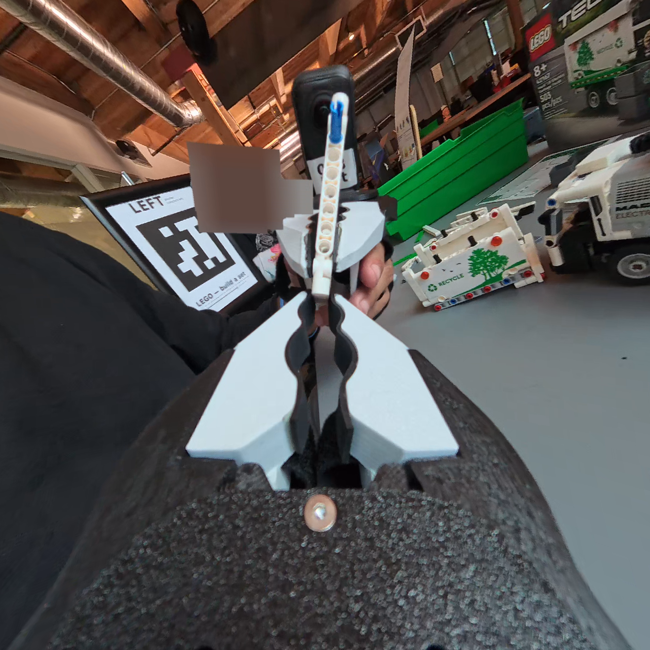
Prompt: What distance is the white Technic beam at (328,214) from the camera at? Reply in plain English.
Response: It's about 12.1 centimeters away.

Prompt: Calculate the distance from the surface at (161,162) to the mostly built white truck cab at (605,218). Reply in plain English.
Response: roughly 564.6 centimeters

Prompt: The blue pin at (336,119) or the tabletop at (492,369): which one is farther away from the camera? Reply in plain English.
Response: The tabletop lies farther out.

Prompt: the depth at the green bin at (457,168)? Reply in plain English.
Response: Approximately 50.4 centimeters.

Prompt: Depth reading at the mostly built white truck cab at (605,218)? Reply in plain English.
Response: It's about 16.8 centimeters away.

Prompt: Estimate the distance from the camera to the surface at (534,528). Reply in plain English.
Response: Looks like 5.1 centimeters.

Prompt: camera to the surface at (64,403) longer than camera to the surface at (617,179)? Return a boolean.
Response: True

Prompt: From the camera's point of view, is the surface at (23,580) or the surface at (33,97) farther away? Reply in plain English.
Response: I'd go with the surface at (33,97).

